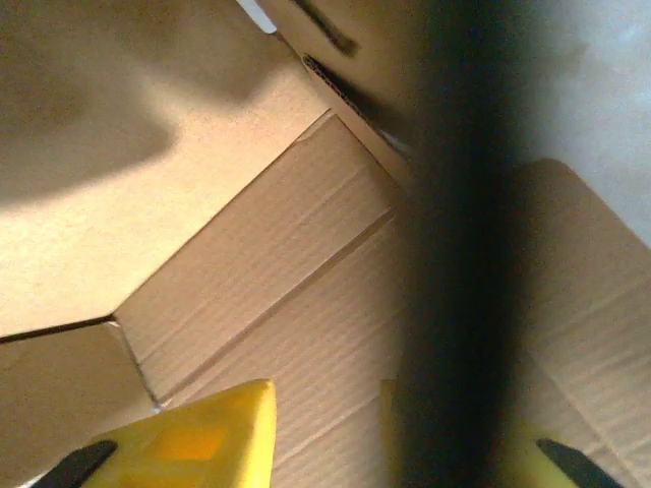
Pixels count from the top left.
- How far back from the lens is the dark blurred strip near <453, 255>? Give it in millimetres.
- 146 mm.
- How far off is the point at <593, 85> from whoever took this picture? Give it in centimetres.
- I'd say 13.6 cm.
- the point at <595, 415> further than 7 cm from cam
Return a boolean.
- true
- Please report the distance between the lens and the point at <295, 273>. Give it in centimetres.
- The point at <295, 273> sits about 16.6 cm away.
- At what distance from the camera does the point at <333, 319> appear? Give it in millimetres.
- Around 160 mm.
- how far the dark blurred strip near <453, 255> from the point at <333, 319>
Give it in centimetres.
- Around 5.3 cm, point to point.
